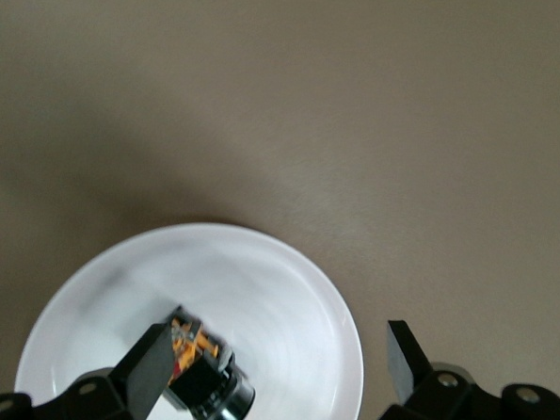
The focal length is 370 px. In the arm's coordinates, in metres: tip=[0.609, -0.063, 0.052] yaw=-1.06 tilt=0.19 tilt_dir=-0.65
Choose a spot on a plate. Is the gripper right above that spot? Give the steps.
Plate: pixel (283, 298)
Going straight down, the gripper lands at: (268, 293)
Offset right in the picture: about 0.009 m
Offset up in the picture: about -0.003 m
Picture right, in the arm's axes = (cos(yaw), sin(yaw)) = (cos(-1.06), sin(-1.06)) = (0.489, -0.872)
Picture up, in the arm's axes = (-sin(yaw), cos(yaw)) = (0.872, 0.489)
Move = offset right * picture right + offset up * picture up = 0.009 * (0.489, -0.872) + (-0.003) * (0.872, 0.489) = (0.002, -0.009) m
New position = tip + move = (0.609, -0.063) + (0.002, -0.009) = (0.611, -0.072) m
Distance to move = sqrt(0.002^2 + (-0.009)^2) = 0.009 m
Lined up (within 0.02 m)? 0.009 < 0.02, so yes
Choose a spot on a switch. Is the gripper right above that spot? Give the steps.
Switch: pixel (200, 366)
Going straight down, the gripper lands at: (268, 293)
Offset right in the picture: about -0.037 m
Offset up in the picture: about -0.026 m
Picture right, in the arm's axes = (cos(yaw), sin(yaw)) = (cos(-1.06), sin(-1.06)) = (0.489, -0.872)
Picture up, in the arm's axes = (-sin(yaw), cos(yaw)) = (0.872, 0.489)
Move = offset right * picture right + offset up * picture up = -0.037 * (0.489, -0.872) + (-0.026) * (0.872, 0.489) = (-0.041, 0.020) m
New position = tip + move = (0.609, -0.063) + (-0.041, 0.020) = (0.568, -0.043) m
Distance to move = sqrt((-0.041)^2 + 0.020^2) = 0.046 m
Lined up (within 0.02 m)? 0.046 >= 0.02, so no
